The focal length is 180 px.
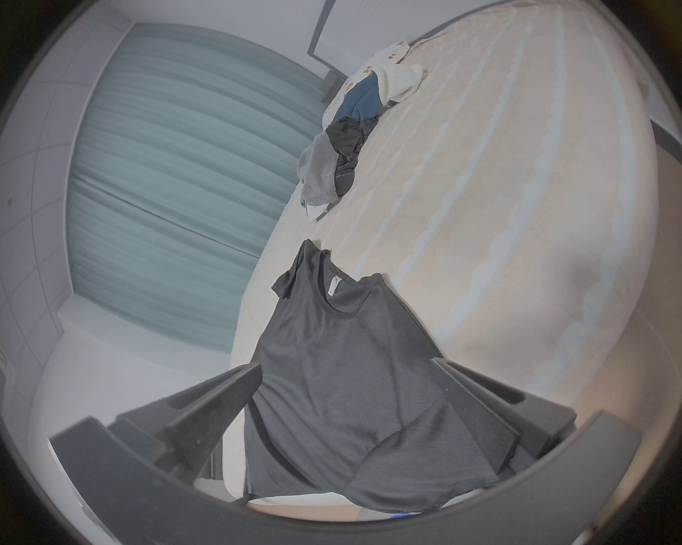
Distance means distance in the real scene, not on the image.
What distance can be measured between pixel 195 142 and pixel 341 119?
147.5 cm

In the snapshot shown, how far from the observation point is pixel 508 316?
3.73 inches

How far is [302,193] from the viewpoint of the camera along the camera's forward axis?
0.408 m

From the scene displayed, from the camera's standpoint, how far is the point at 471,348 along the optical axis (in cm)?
10.8

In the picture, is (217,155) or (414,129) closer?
(414,129)

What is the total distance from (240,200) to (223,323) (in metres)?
1.497

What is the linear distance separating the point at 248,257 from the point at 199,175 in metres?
0.874

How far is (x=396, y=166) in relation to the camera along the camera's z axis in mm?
266

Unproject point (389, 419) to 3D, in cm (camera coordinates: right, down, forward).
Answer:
(4.2, 12.5, 12.9)

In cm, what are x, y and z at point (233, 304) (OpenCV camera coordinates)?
(-122.3, 35.9, 190.5)

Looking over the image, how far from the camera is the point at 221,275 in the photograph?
1.687 meters

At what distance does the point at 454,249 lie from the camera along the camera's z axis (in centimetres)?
14.7

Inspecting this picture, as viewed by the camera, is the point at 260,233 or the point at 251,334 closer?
the point at 251,334

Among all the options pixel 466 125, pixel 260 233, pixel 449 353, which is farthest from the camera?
pixel 260 233

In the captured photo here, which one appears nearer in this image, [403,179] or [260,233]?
[403,179]

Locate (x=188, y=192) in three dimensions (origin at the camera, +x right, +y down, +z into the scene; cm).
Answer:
(-130.0, -68.7, 121.0)

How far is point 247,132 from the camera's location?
114.6cm

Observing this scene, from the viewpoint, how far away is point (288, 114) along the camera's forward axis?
117.8 cm

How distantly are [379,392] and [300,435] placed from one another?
0.171 meters

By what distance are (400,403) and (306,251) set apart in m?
0.306

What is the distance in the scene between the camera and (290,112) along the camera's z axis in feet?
3.860

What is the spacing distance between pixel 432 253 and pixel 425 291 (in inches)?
1.50

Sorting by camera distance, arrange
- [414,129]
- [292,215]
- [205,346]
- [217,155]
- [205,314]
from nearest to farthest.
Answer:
1. [414,129]
2. [292,215]
3. [217,155]
4. [205,314]
5. [205,346]
